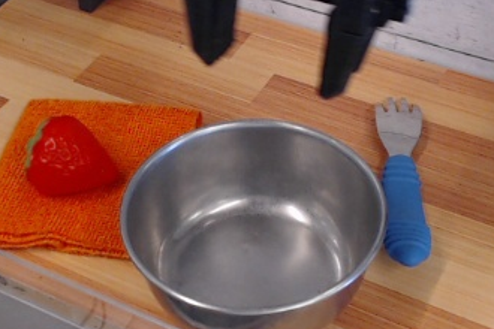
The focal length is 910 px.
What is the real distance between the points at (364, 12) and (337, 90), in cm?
3.8
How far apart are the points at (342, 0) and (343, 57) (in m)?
0.02
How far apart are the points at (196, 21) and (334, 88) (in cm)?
6.3
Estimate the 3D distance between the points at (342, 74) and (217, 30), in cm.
5.8
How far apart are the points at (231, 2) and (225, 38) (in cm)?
1.6
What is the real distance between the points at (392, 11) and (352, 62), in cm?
2.5
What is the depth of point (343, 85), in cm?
36.4
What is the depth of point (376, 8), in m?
0.34
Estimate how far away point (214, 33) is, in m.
0.38
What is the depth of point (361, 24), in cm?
34.3
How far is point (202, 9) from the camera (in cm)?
36.9
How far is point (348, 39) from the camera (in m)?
0.35
